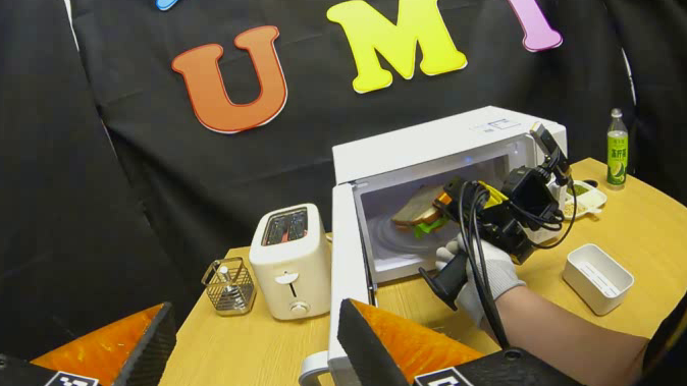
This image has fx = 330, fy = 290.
Input: What distance is the surface at (161, 72) from the camera at in millimetres? Roughly is fine. Answer in a sentence.
Output: Measured from the camera, the surface at (161, 72) is 715 millimetres away.
Input: I need to know: is the surface at (127, 84) over 420 millimetres from the camera?
Output: Yes
Input: Which is farther from the spot the photo was taken from, the surface at (390, 284) or the surface at (133, 43)? Answer in a sentence.
Output: Measured from the camera, the farther of the surface at (390, 284) and the surface at (133, 43) is the surface at (133, 43).
